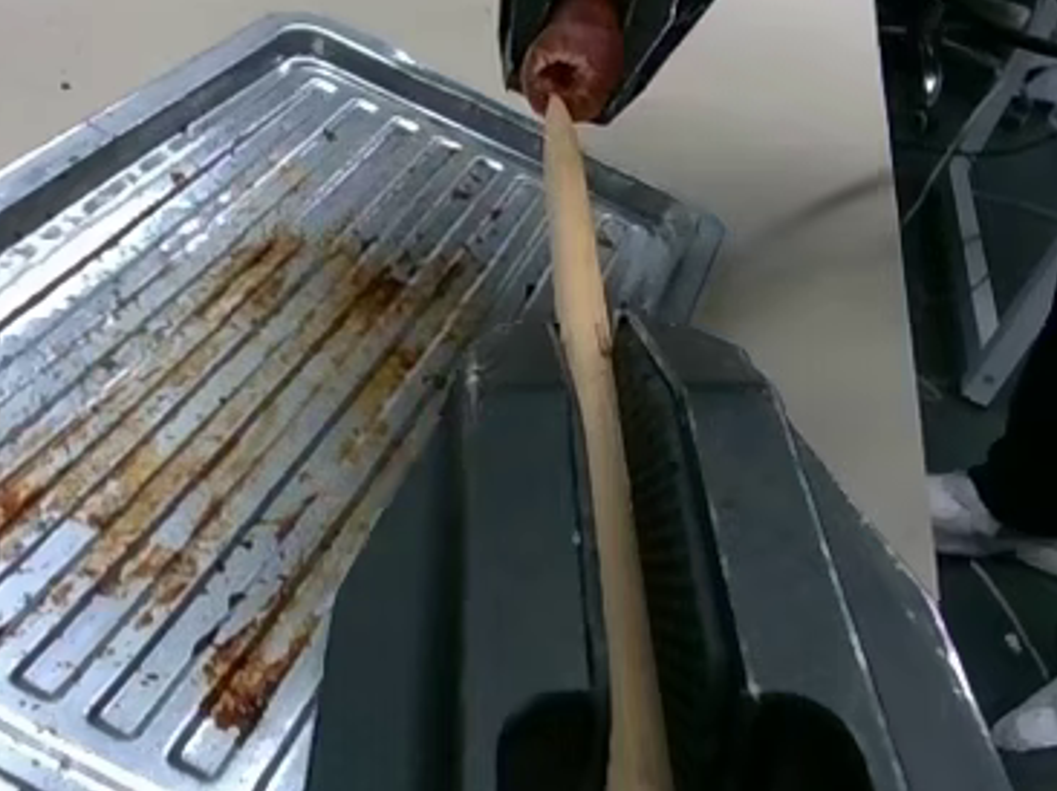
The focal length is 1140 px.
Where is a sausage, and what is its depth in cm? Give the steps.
Position in the image: (576, 59)
Opposite edges: (555, 10), (622, 44)
Apparent size = sqrt((622 - 555)^2 + (44 - 10)^2) = 75 px
Real size ≈ 1.2 cm
Depth = focal length * real size / apparent size = 1140 * 1.2 / 75 = 18.2 cm
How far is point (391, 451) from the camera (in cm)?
21.1
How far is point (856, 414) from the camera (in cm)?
26.7
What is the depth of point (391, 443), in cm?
21.3
